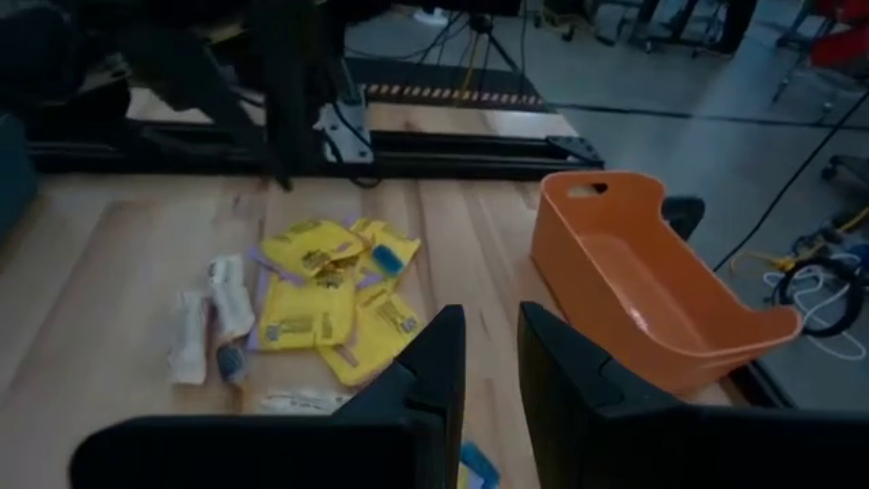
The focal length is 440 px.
Question: x, y, z in millimeters of the yellow packet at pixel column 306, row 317 relative to the camera (x right, y down, z forward)?
Answer: [-100, 53, 334]

